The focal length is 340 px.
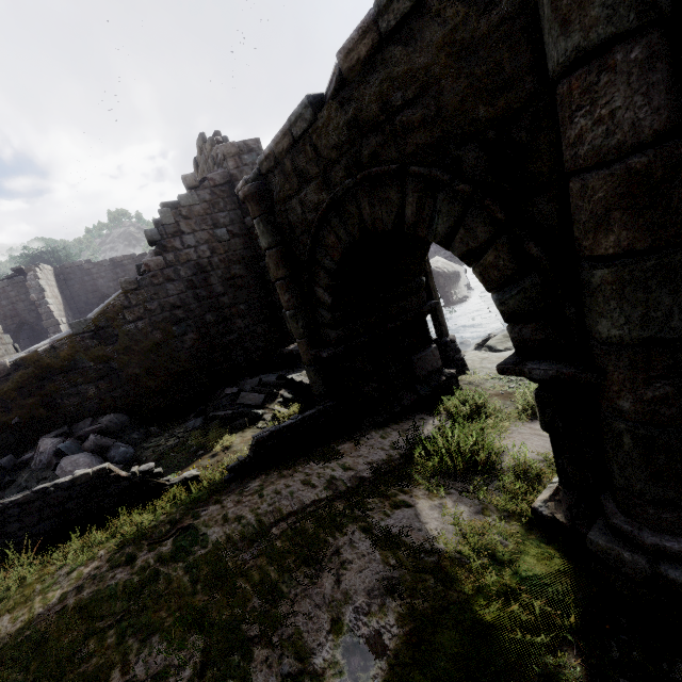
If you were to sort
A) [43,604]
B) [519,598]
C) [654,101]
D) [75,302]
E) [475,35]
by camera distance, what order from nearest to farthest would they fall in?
[654,101]
[475,35]
[519,598]
[43,604]
[75,302]

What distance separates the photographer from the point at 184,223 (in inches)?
412

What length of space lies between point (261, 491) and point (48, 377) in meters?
7.83

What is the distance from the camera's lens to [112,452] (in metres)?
8.04

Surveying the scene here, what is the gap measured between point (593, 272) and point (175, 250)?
1073 centimetres

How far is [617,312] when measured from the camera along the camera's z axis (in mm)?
2445

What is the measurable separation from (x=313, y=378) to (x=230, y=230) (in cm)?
648

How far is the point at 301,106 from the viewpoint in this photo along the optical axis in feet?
15.5

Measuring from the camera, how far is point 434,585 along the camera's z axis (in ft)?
10.7

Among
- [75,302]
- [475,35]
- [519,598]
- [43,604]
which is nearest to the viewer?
[475,35]

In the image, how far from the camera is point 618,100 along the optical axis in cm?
207

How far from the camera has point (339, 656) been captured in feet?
9.07

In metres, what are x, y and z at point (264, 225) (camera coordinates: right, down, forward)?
(-1.48, -2.24, 6.62)

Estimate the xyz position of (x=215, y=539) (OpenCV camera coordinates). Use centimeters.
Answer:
(-161, 255, 438)

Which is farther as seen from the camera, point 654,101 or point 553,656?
point 553,656

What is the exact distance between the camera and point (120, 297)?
9852 millimetres

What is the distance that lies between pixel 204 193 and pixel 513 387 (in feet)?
34.5

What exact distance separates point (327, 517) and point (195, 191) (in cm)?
1019

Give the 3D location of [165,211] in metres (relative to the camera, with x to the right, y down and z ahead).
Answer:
(-5.23, -3.87, 10.18)

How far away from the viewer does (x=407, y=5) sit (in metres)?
3.09

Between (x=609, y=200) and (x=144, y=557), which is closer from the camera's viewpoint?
(x=609, y=200)

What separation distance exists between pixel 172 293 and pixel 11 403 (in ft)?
15.8

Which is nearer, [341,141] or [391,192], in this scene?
[391,192]
